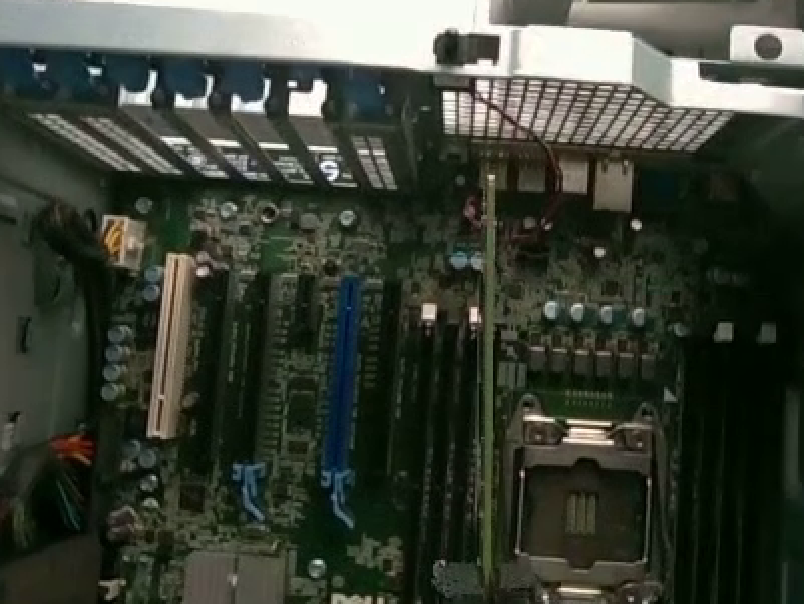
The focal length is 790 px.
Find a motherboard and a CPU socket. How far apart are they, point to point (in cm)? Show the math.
Motherboard: at (299, 398), depth ~ 37.4 cm
CPU socket: at (584, 478), depth ~ 36.6 cm
Gap in the image plane ~ 13.8 cm
Depth gap = 37.4 - 36.6 = 0.8 cm
Straight-line distance = sqrt(gap in the image plane**2 + depth gap**2) = sqrt(13.8**2 + 0.8**2) = 13.8 cm
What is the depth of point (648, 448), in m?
0.364
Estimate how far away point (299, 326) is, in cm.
37.4
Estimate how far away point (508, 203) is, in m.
0.381
